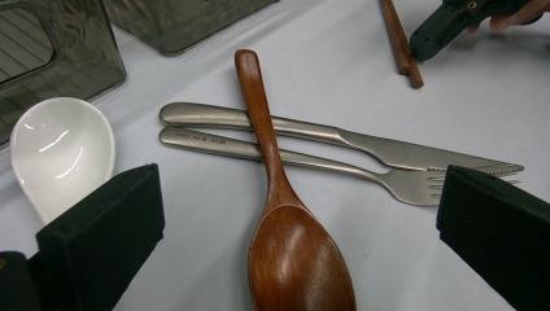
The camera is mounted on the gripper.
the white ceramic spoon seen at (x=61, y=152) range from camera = 13.4cm
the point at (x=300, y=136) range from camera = 17.2cm
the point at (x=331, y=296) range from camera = 10.9cm
